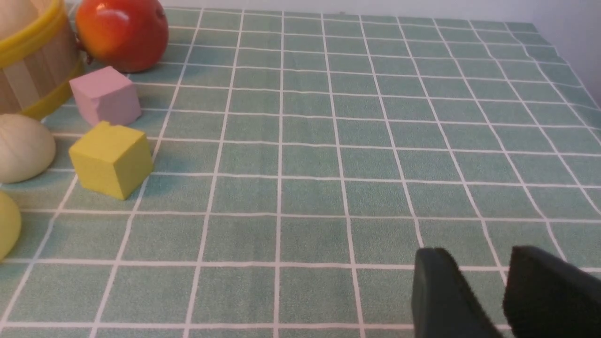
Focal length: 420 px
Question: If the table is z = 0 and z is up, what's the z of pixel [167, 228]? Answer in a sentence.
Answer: Pixel [167, 228] is 0 cm above the table.

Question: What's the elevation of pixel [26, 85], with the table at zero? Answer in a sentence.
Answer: Measured up from the table, pixel [26, 85] is at 3 cm.

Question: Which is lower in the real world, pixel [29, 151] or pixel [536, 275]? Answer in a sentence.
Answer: The one that's lower is pixel [29, 151].

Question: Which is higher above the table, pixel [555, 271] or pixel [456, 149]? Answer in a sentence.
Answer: The one that's higher is pixel [555, 271].

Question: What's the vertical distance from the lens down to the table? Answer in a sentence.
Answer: The lens's height over the table is 22 cm.

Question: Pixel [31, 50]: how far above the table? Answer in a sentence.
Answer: Relative to the table, the height of pixel [31, 50] is 5 cm.

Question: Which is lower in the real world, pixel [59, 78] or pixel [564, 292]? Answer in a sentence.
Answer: Of pixel [59, 78] and pixel [564, 292], pixel [59, 78] is lower.

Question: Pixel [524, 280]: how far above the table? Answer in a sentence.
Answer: Measured up from the table, pixel [524, 280] is at 13 cm.

